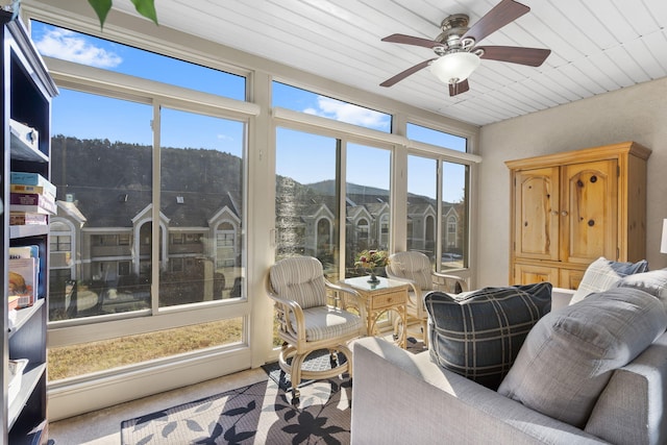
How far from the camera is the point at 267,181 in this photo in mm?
2832

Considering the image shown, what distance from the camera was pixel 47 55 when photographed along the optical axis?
201 cm

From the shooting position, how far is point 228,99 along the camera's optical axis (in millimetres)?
2559

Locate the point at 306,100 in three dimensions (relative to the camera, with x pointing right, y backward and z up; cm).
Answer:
(-25, -313, 116)

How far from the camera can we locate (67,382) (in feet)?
6.91

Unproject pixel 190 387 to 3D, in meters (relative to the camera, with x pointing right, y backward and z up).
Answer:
(-1.06, -2.45, -1.22)

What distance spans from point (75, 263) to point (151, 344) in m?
0.77

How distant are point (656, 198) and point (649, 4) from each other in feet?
6.32

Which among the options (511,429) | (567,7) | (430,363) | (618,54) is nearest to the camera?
(511,429)

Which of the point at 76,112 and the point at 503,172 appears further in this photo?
the point at 503,172

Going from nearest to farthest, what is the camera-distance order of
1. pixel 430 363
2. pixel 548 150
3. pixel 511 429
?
pixel 511 429 → pixel 430 363 → pixel 548 150

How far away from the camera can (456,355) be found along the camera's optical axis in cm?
117

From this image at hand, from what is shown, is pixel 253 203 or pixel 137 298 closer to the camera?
pixel 137 298

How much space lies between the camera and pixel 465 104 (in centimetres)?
377

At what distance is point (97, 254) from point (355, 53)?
94.4 inches

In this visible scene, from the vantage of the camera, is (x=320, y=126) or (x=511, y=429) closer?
(x=511, y=429)

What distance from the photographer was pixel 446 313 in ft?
3.81

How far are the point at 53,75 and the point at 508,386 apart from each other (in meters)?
2.82

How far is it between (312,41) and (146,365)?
2.66 meters

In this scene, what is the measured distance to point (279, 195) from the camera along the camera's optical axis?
2.98 m

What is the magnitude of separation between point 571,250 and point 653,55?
1.73 metres

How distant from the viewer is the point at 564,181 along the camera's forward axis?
3.27 m

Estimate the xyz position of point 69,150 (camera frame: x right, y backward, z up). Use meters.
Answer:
(-1.67, -2.09, 0.45)
